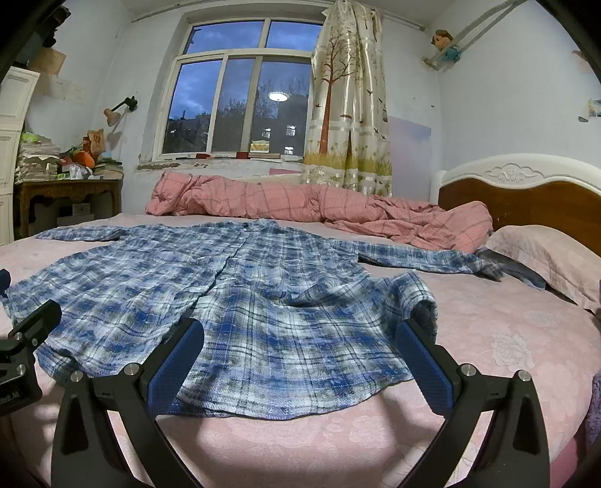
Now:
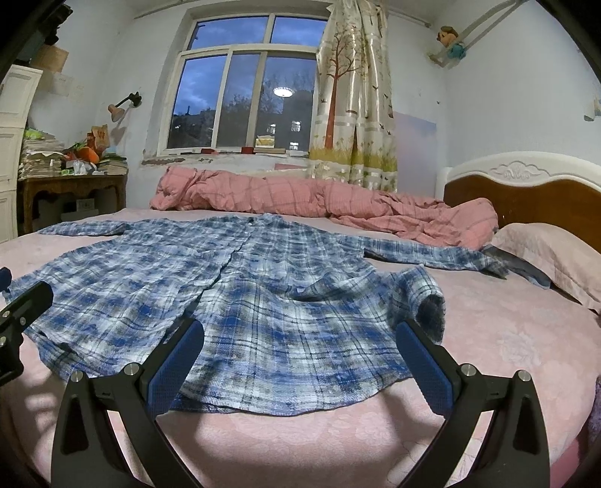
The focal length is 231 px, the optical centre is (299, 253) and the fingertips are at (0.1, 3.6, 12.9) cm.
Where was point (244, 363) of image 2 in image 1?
[240, 369]
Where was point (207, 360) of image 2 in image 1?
[203, 366]
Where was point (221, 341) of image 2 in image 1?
[217, 347]
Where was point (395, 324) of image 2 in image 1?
[391, 327]
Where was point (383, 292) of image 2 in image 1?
[376, 297]
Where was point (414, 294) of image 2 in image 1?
[406, 300]
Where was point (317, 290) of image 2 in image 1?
[311, 296]
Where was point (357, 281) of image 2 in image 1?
[350, 287]
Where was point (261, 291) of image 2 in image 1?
[256, 298]
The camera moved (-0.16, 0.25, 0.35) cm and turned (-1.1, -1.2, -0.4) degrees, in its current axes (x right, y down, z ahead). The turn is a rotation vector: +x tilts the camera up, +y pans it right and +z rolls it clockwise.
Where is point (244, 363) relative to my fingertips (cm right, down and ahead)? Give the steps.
Same point in image 1: (240, 369)
Lens distortion: too large to triangulate
Depth by eye ≈ 14.4 cm
Right of the camera ≈ -3.8 cm
Down from the camera ≈ 7.7 cm
From the fingertips = (right, down, depth) - fingertips = (-3.8, 7.7, 14.4) - (0.1, 3.6, 12.9) = (-3.9, 4.1, 1.5) cm
Between the fingers? no
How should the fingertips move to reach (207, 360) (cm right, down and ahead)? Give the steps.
Same point in image 1: (203, 366)
Lens distortion: too large to triangulate
Depth by eye ≈ 13.8 cm
Right of the camera ≈ -6.4 cm
Down from the camera ≈ 7.5 cm
From the fingertips = (right, down, depth) - fingertips = (-6.4, 7.5, 13.8) - (0.1, 3.6, 12.9) = (-6.5, 3.9, 0.9) cm
Between the fingers? no
